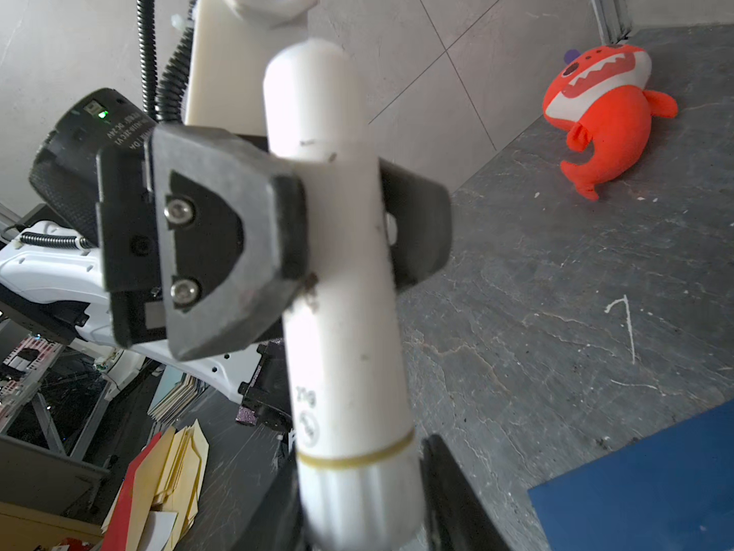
Lining the jaws up with the white glue stick at <341, 317> requires a translation of 0.4 cm to the left and 4.9 cm up.
The camera is separated from the white glue stick at <341, 317> by 6.3 cm.
